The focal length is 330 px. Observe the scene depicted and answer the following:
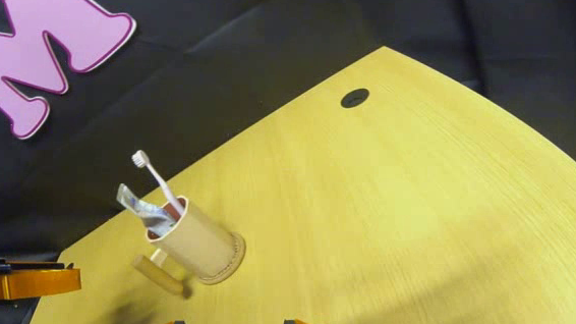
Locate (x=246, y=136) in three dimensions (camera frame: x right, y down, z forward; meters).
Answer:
(-0.086, -0.062, 0.683)

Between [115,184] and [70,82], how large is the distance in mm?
310

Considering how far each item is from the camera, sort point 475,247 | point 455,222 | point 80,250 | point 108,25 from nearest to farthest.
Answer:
point 475,247 < point 455,222 < point 108,25 < point 80,250

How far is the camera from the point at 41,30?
421 millimetres

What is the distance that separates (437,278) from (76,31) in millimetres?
660

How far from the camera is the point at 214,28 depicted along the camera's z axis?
53.7 cm

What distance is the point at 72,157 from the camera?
0.608m

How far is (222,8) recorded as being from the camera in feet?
1.694

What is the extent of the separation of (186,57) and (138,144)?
0.241 meters

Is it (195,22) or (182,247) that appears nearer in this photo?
(182,247)

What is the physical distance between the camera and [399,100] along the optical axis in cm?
46.8

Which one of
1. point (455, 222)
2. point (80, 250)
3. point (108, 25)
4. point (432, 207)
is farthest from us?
point (80, 250)

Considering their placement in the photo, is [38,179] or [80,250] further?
[80,250]

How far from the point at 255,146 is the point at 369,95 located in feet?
0.785

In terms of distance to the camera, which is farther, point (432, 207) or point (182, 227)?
point (182, 227)

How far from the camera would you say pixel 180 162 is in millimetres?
710

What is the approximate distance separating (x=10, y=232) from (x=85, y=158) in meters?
0.430

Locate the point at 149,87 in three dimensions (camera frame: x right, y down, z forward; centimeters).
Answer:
(-25.9, -16.8, 57.1)

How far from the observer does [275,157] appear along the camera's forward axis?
0.550 m

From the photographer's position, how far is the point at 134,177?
70.1 cm

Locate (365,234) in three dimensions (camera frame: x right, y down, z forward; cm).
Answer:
(8.3, 8.3, 32.6)

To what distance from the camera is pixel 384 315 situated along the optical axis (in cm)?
24.2

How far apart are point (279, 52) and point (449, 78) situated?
0.322m
